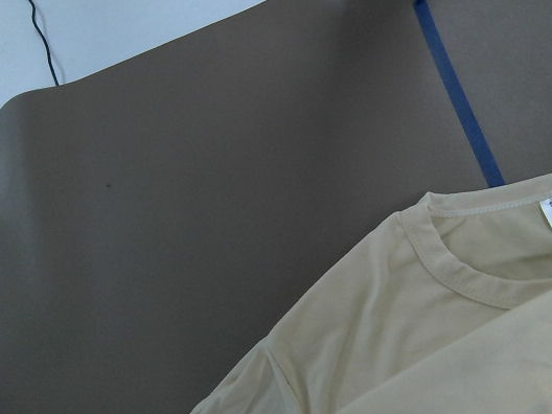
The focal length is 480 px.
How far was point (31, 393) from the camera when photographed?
36.5 centimetres

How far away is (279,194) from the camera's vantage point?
35.6cm

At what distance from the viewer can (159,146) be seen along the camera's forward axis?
1.317 feet

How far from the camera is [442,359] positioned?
0.273 m

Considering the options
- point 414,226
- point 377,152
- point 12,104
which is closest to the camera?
point 414,226

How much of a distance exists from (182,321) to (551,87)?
302 mm

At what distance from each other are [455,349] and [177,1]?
0.507 m

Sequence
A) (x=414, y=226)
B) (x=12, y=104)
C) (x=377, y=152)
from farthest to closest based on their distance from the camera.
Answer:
(x=12, y=104) → (x=377, y=152) → (x=414, y=226)

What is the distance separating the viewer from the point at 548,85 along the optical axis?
32.2cm

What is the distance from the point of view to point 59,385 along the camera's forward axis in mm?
361

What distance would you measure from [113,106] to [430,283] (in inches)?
11.96

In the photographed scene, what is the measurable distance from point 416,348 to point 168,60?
31.0 centimetres

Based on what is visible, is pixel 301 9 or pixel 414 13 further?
pixel 301 9

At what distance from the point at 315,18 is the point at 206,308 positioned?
245 millimetres

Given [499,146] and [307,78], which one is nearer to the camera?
[499,146]

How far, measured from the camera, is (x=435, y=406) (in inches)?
9.85

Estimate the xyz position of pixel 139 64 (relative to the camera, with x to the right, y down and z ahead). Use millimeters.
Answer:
(-122, -127, 434)

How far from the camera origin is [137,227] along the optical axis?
384mm

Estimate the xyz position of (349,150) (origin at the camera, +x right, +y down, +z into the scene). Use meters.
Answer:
(0.054, -0.041, 0.350)

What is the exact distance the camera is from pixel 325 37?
1.264ft

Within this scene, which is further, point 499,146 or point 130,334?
point 130,334

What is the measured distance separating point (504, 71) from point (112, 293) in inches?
12.94

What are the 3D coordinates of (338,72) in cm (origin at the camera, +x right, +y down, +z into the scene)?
(4.8, -10.4, 37.3)
